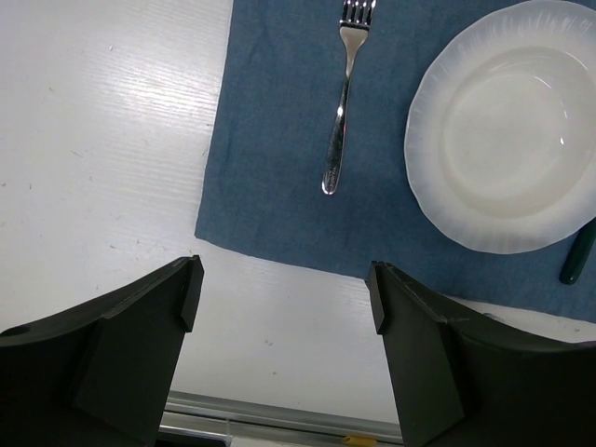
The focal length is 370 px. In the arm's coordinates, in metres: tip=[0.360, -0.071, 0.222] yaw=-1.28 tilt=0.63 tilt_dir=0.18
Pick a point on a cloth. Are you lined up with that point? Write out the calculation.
Cloth: at (265, 209)
Going straight down, the gripper lands at: (276, 190)
Gap right in the picture ≈ -0.010 m
Gap up in the picture ≈ -0.019 m
Picture right, in the arm's axes = (cos(yaw), sin(yaw)) = (cos(-1.28), sin(-1.28)) = (0.287, -0.958)
Picture up, in the arm's axes = (-sin(yaw), cos(yaw)) = (0.958, 0.287)
Move = gap right × picture right + gap up × picture up = -0.010 × (0.287, -0.958) + (-0.019) × (0.958, 0.287) = (-0.021, 0.004) m
New position = tip + move = (0.360, -0.071) + (-0.021, 0.004) = (0.339, -0.067) m
Length of the move = √((-0.021)² + 0.004²) = 0.021 m
Lined up (within 0.02 m)? 0.021 ≥ 0.02, so no
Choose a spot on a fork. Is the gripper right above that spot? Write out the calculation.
Fork: at (357, 14)
Going straight down, the gripper lands at: (276, 190)
Gap right in the picture ≈ 0.070 m
Gap up in the picture ≈ 0.150 m
Picture right, in the arm's axes = (cos(yaw), sin(yaw)) = (cos(-1.28), sin(-1.28)) = (0.287, -0.958)
Picture up, in the arm's axes = (-sin(yaw), cos(yaw)) = (0.958, 0.287)
Move = gap right × picture right + gap up × picture up = 0.070 × (0.287, -0.958) + 0.150 × (0.958, 0.287) = (0.164, -0.024) m
New position = tip + move = (0.360, -0.071) + (0.164, -0.024) = (0.524, -0.095) m
Length of the move = √(0.164² + (-0.024)²) = 0.166 m
Lined up (within 0.02 m)? 0.166 ≥ 0.02, so no
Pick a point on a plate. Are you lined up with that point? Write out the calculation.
Plate: at (499, 144)
Going straight down, the gripper lands at: (276, 190)
Gap right in the picture ≈ 0.209 m
Gap up in the picture ≈ 0.043 m
Picture right, in the arm's axes = (cos(yaw), sin(yaw)) = (cos(-1.28), sin(-1.28)) = (0.287, -0.958)
Picture up, in the arm's axes = (-sin(yaw), cos(yaw)) = (0.958, 0.287)
Move = gap right × picture right + gap up × picture up = 0.209 × (0.287, -0.958) + 0.043 × (0.958, 0.287) = (0.101, -0.188) m
New position = tip + move = (0.360, -0.071) + (0.101, -0.188) = (0.461, -0.259) m
Length of the move = √(0.101² + (-0.188)²) = 0.213 m
Lined up (within 0.02 m)? 0.213 ≥ 0.02, so no
